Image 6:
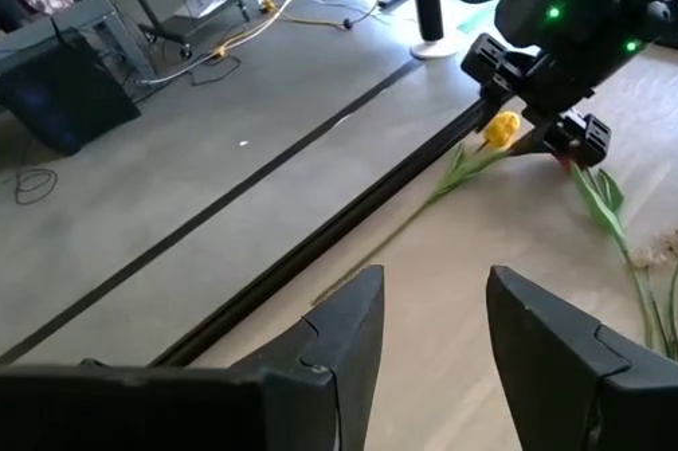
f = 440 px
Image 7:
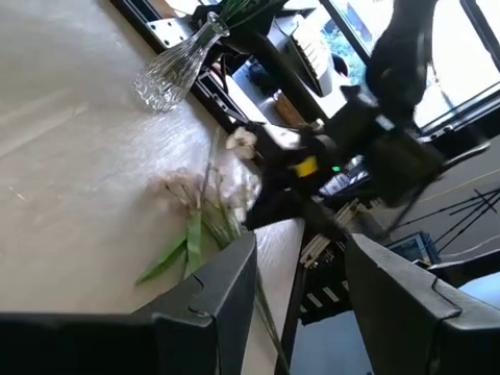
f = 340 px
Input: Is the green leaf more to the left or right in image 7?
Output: left
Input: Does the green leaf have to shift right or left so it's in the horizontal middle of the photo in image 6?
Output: left
